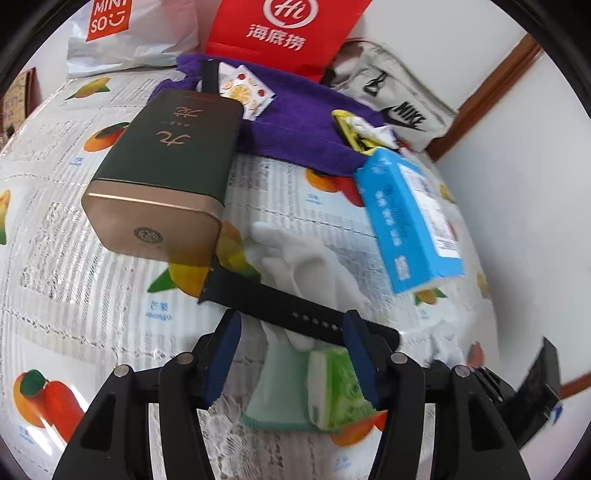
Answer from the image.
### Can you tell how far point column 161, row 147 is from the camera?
9.8 centimeters

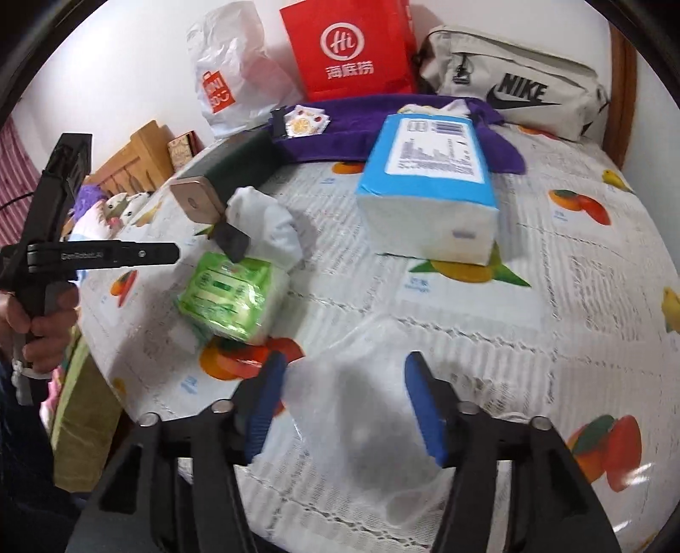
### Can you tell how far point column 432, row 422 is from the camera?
7.4 centimeters

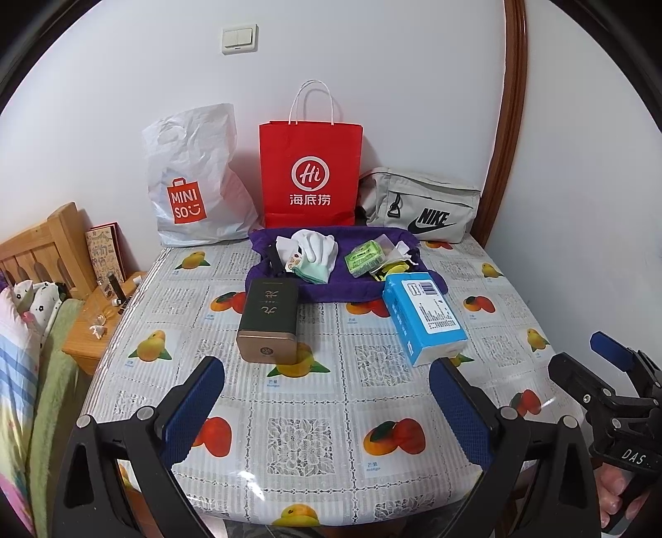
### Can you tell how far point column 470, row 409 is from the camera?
7.2 centimeters

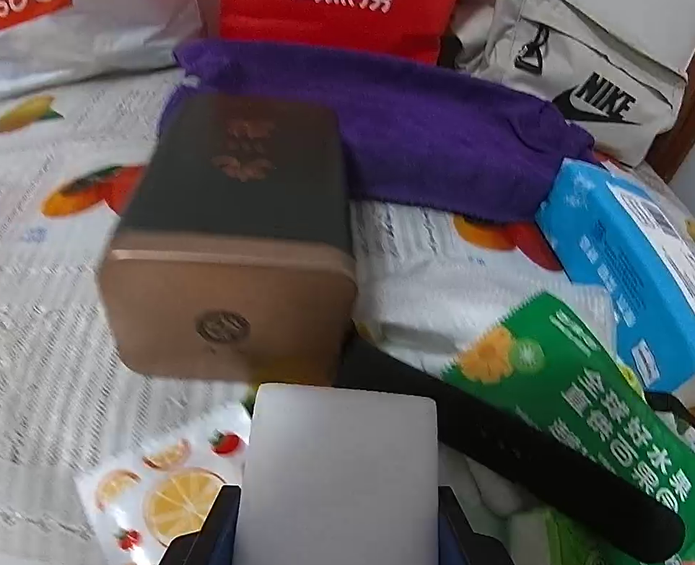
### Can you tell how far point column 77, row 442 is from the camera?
12.7 centimeters

